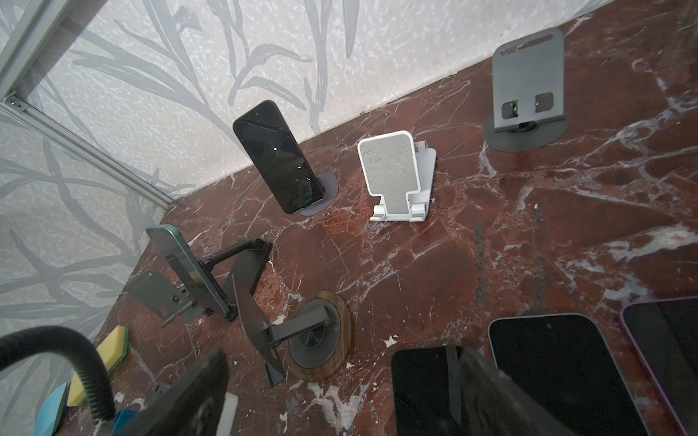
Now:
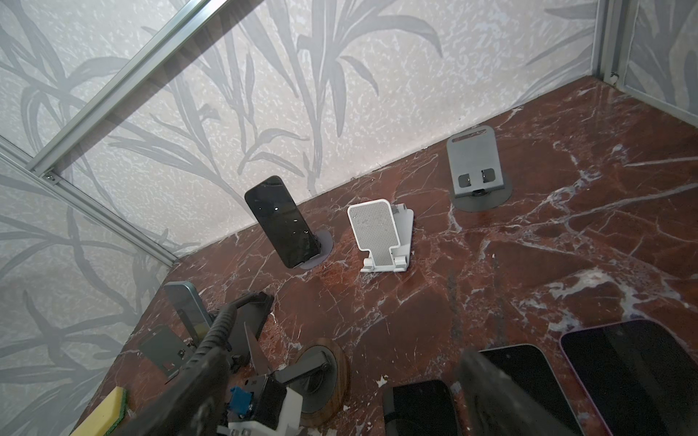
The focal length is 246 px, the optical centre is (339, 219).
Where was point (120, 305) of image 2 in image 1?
[118, 246]
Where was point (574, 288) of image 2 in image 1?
[645, 249]
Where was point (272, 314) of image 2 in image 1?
[270, 262]
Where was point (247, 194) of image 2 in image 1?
[235, 124]
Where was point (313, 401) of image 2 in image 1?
[314, 356]
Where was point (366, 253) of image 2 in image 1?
[378, 199]
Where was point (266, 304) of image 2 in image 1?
[264, 252]
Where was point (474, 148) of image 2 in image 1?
[533, 62]
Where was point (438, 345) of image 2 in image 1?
[459, 306]
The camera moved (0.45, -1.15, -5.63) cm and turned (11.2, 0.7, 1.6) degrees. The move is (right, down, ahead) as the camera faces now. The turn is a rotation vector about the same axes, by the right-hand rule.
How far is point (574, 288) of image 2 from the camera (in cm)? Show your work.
Match in image 1: (645, 249)
Lens distortion: small
Without the rotation = (645, 249) rotated by (-11.2, -0.7, -1.6) degrees = (651, 290)
Disparity in x = 651 - 574 = 77 px
Pixels from centre = 651 - 339 = 312 px
Depth = (focal length · move right - pixels from centre · move ahead) / disparity = (246 · 0.45 - 312 · (-5.63)) / 77 = (110.7 - (-1756.56)) / 77 = 1867.26 / 77 = 24.3 cm
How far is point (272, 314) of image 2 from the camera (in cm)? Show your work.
Match in image 1: (270, 262)
Lens distortion: small
Without the rotation = (270, 262) rotated by (-11.2, -0.7, -1.6) degrees = (265, 316)
Disparity in x = 265 - 272 = -7 px, too small to triangulate
Depth ≈ 43.5 cm
